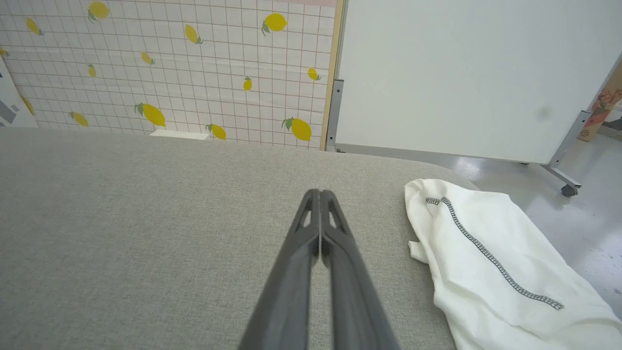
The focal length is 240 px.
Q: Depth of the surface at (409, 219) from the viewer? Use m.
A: Approximately 0.296 metres
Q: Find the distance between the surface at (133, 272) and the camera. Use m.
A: Approximately 0.213 metres
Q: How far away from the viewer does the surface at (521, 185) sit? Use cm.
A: Approximately 114.8 centimetres
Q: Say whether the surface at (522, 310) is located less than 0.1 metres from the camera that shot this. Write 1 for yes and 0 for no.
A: 0
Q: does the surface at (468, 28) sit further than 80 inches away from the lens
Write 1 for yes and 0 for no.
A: 0
